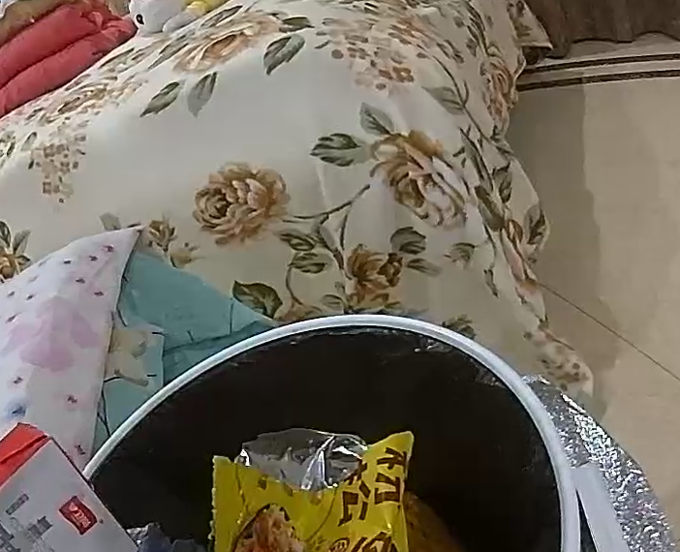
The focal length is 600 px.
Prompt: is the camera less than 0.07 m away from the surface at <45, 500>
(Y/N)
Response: N.

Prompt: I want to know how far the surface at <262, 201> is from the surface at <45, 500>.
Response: 0.682 m.

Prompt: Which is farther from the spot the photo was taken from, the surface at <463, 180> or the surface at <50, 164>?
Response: The surface at <50, 164>.

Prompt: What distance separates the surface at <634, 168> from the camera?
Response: 1.061 m.

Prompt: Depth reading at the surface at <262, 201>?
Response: 0.797 m.

